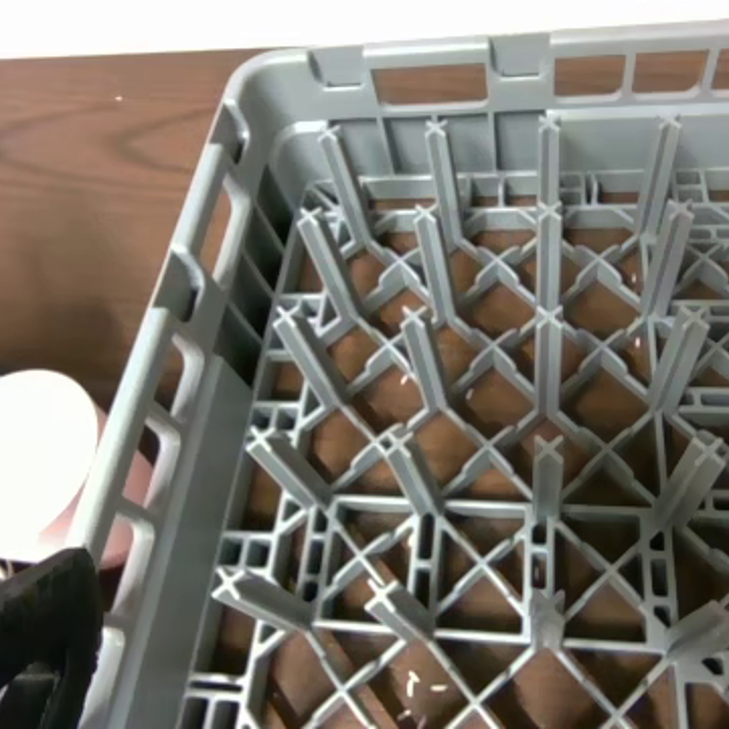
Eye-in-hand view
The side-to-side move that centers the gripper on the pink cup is 7 inches left.
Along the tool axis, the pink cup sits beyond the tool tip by 6 inches.
